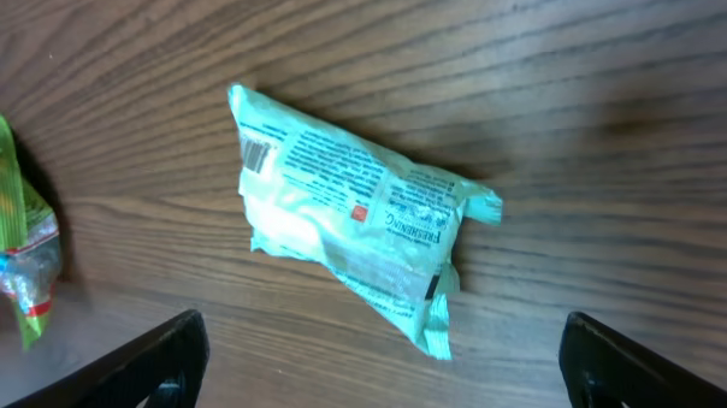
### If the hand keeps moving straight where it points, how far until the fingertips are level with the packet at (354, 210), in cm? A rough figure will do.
6

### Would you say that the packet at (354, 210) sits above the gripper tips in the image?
yes

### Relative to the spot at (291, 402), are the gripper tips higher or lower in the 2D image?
higher

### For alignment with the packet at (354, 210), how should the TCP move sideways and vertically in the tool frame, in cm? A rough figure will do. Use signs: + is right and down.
(-1, 0)

